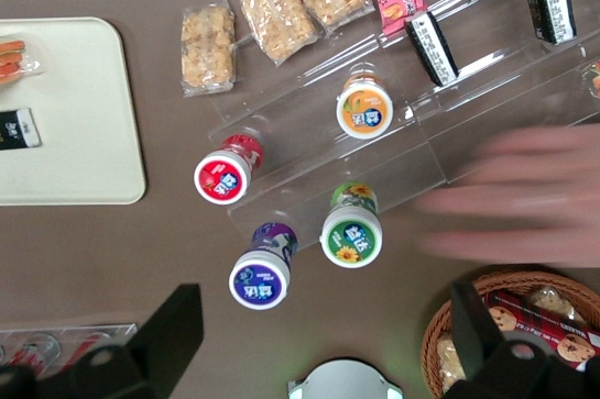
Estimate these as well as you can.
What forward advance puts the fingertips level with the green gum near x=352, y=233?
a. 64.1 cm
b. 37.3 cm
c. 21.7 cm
c
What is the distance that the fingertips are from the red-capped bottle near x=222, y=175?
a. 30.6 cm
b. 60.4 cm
a
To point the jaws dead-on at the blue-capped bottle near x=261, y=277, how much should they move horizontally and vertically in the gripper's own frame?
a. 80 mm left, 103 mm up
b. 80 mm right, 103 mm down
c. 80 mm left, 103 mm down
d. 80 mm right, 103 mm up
c
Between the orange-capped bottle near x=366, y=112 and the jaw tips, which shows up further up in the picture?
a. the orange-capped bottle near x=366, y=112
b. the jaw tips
a
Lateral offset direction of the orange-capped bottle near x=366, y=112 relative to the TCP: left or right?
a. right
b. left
a
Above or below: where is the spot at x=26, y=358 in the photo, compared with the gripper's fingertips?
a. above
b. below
b
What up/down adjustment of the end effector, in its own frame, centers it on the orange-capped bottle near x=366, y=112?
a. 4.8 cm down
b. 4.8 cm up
b
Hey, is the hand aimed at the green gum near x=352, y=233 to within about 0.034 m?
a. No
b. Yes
a
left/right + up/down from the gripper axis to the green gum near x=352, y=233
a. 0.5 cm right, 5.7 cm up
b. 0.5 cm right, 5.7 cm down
b
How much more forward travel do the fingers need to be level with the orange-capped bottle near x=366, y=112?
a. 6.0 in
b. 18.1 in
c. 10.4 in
c
